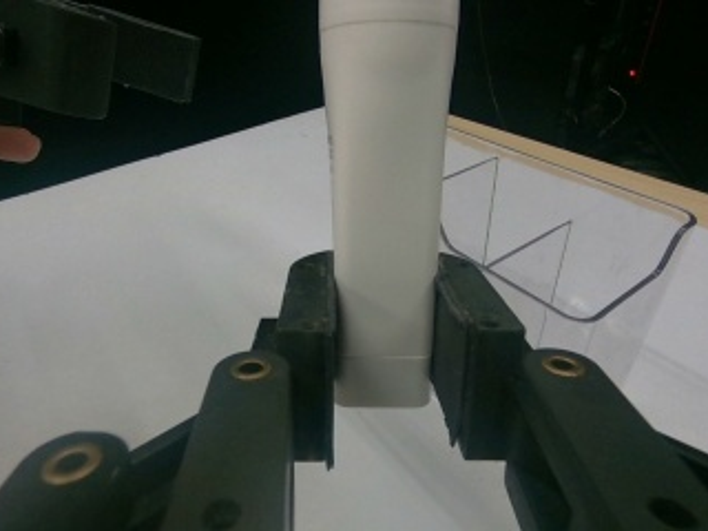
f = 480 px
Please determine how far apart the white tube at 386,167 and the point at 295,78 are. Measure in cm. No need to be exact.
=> ~62 centimetres.
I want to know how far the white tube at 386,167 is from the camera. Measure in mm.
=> ~79 millimetres.
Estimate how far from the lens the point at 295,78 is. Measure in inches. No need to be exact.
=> ~26 inches.
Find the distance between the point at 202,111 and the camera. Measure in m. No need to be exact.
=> ~0.58 metres.
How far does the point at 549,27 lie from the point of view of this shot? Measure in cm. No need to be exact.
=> ~166 centimetres.
